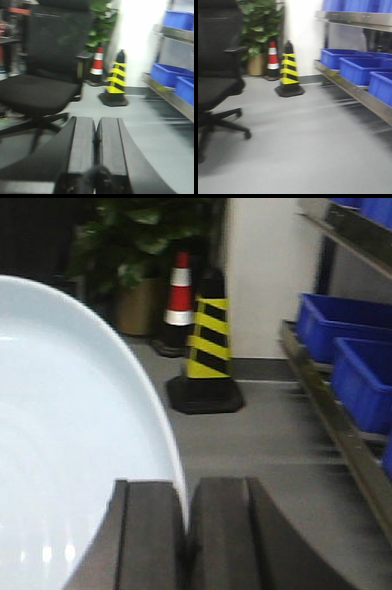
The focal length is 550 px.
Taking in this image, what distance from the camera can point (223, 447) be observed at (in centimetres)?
204.6

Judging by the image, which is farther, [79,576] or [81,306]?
[81,306]

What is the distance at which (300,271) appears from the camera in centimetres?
228.0

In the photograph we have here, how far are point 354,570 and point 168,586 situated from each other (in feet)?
5.315

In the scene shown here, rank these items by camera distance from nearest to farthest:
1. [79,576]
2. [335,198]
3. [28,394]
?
[79,576] < [28,394] < [335,198]

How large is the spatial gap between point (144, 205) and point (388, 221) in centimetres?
122.3

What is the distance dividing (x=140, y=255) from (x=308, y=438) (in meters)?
1.114

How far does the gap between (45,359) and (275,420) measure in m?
2.059

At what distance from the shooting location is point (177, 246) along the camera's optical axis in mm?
2547

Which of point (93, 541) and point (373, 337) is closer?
point (93, 541)

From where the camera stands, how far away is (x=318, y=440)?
2.121 meters

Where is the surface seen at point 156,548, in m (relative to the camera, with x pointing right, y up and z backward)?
(-0.006, -0.025, -0.089)

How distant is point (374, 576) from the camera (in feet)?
5.117

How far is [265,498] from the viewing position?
106 millimetres

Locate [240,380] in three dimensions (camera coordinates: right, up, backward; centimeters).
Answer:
(20.0, 6.4, -252.7)

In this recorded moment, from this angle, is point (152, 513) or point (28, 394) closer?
point (152, 513)

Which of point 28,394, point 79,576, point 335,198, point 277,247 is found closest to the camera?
point 79,576

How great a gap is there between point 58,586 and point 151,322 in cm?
262.7

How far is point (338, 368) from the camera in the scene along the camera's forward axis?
176.8 centimetres

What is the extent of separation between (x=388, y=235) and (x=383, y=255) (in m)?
0.052

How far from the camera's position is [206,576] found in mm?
85

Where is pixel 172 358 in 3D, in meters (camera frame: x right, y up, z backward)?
(-0.117, 0.171, -2.660)

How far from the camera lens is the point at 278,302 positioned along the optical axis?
7.726 feet
